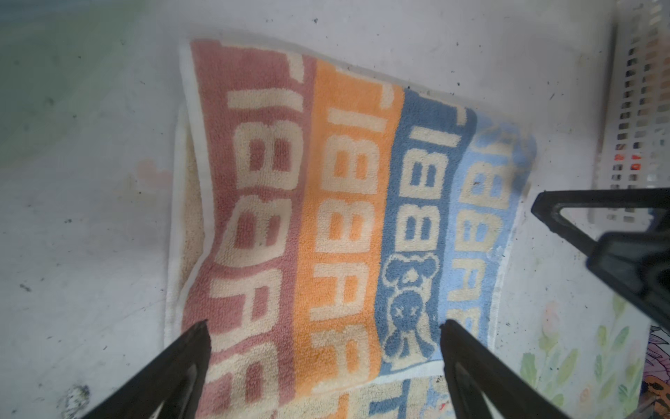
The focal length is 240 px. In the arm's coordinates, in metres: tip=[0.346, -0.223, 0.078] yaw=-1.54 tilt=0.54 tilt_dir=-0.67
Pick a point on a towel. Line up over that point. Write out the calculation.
Towel: pixel (326, 217)
Spot straight below the gripper: (290, 281)
Gap right in the picture ≈ 0.024 m
Gap up in the picture ≈ 0.036 m
Picture right, in the arm's axes = (cos(yaw), sin(yaw)) = (cos(-1.54), sin(-1.54)) = (0.031, -1.000)
Picture up, in the arm's axes = (-sin(yaw), cos(yaw)) = (1.000, 0.031)
Move = gap right * picture right + gap up * picture up = 0.024 * (0.031, -1.000) + 0.036 * (1.000, 0.031) = (0.037, -0.023) m
Target = tip + move = (0.346, -0.223) + (0.037, -0.023) = (0.383, -0.246) m
Length of the move = sqrt(0.037^2 + (-0.023)^2) = 0.044 m
Lined up before moving (within 0.02 m)? 0.044 >= 0.02, so no
